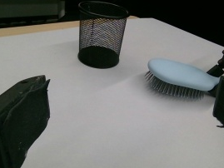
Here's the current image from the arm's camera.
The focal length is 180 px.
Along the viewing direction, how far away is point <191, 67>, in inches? 12.7 inches
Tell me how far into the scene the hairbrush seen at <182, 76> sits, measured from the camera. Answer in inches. 11.3 inches
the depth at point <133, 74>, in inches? 13.4 inches
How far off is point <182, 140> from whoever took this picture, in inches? 8.9 inches
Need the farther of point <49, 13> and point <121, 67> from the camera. point <49, 13>
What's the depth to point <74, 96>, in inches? 10.4 inches
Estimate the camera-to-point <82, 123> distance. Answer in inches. 9.0 inches
